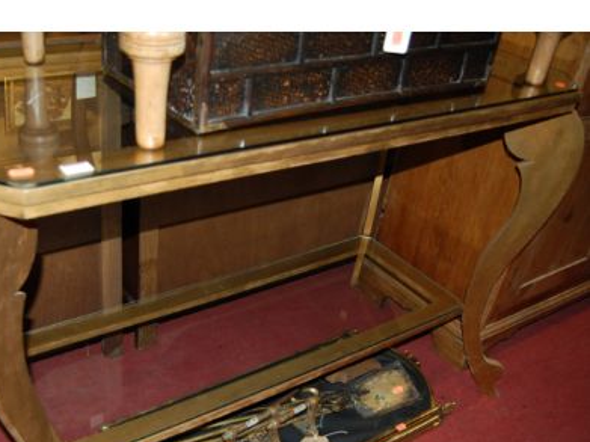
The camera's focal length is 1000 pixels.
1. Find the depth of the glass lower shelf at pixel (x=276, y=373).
2.12 metres.
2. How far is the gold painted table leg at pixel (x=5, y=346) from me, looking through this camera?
1.69 metres.
